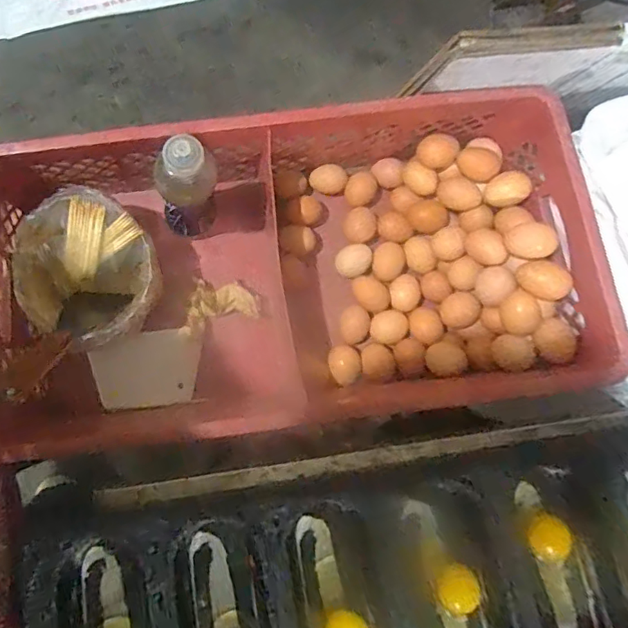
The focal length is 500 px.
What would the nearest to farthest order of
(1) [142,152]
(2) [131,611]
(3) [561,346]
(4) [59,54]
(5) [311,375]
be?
1. (2) [131,611]
2. (1) [142,152]
3. (3) [561,346]
4. (5) [311,375]
5. (4) [59,54]

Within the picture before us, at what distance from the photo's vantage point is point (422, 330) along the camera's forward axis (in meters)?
0.690

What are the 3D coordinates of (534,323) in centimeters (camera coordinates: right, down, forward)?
(23.6, 0.1, 62.1)

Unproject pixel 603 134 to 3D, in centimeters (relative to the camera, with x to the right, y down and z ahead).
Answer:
(33.5, -22.0, 64.0)

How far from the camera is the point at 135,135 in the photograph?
0.500 metres

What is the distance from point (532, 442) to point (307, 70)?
1308 mm

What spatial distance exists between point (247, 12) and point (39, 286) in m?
1.116

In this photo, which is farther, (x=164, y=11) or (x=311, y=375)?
(x=164, y=11)

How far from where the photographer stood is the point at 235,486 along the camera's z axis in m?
0.486

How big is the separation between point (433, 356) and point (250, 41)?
1.134 meters

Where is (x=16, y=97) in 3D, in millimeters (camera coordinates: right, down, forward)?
(-833, -604, 1205)

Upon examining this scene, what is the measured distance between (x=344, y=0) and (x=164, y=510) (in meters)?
1.466

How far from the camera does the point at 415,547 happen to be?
0.499 metres

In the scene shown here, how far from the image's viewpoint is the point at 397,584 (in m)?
0.490

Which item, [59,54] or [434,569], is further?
[59,54]

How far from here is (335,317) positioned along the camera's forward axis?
68.7 cm

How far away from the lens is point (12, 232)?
21.07 inches

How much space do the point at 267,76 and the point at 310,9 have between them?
8.86 inches

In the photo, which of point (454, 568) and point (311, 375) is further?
point (311, 375)

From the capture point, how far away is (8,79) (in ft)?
3.919

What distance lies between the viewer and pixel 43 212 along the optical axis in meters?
0.532

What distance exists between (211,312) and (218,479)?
0.232 m

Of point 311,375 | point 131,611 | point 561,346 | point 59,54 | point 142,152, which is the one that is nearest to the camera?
point 131,611
